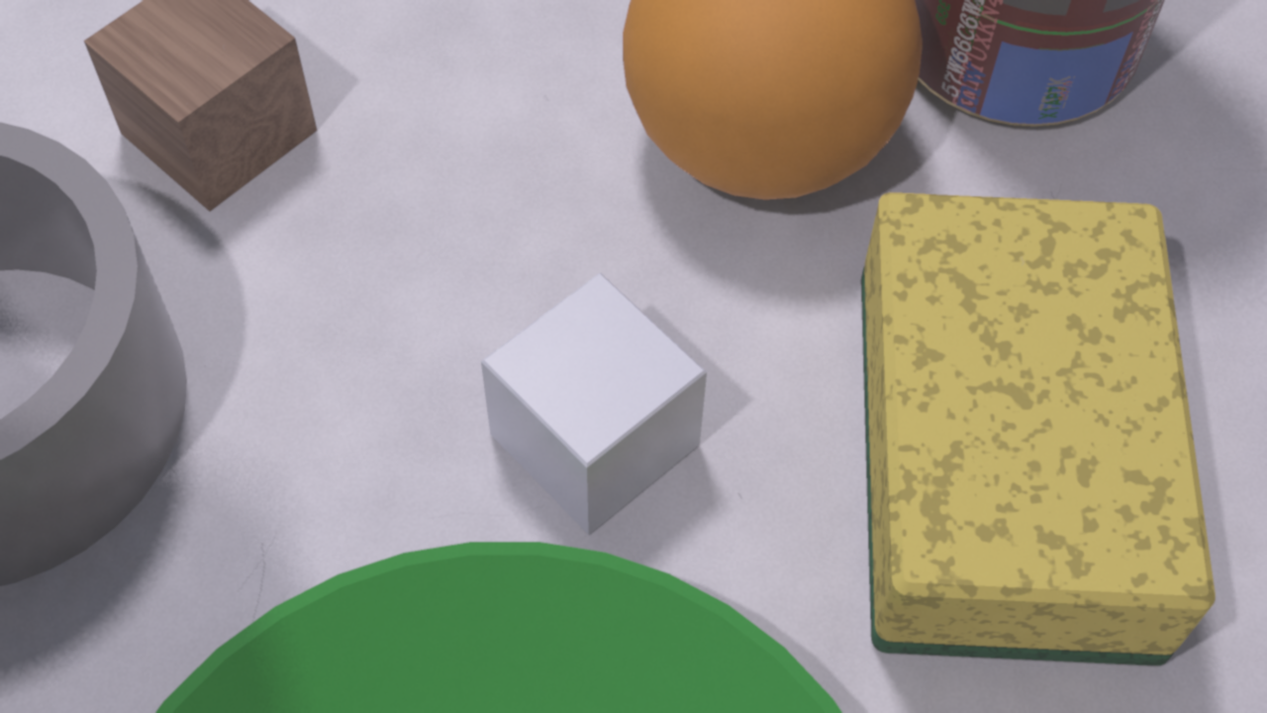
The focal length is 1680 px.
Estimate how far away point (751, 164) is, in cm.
38.5
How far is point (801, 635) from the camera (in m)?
0.362
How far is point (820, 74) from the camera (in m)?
0.371
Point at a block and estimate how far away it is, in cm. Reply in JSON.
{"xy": [204, 90], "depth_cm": 39.2}
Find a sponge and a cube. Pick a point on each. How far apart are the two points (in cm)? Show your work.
Sponge: pixel (1027, 434), depth ≈ 34.9 cm
Cube: pixel (594, 401), depth ≈ 35.2 cm
Offset across the image ≈ 9.0 cm
Depth offset = 35.2 - 34.9 = 0.3 cm
Total distance = √(offset across the image² + depth offset²) = √(9.0² + 0.3²) = 9.0 cm
